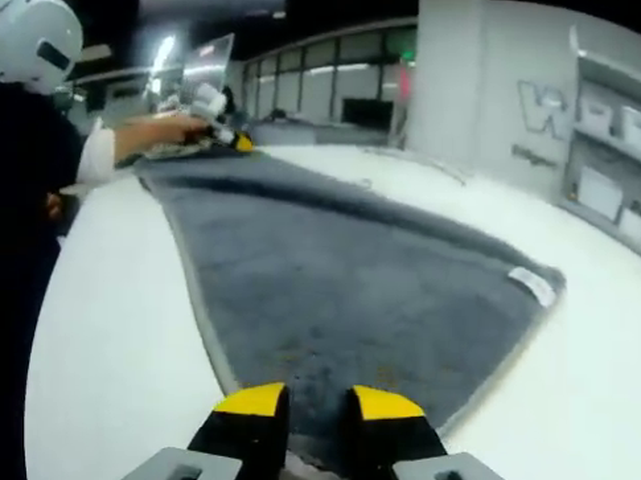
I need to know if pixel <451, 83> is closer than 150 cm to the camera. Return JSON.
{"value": false}
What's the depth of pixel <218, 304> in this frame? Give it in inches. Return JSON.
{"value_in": 6.5}
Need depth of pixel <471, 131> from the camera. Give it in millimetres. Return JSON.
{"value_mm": 2295}
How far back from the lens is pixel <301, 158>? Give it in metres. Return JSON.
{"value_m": 0.712}
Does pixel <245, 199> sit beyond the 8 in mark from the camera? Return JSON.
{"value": true}
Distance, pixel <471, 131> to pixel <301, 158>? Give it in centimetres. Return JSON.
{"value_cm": 234.6}
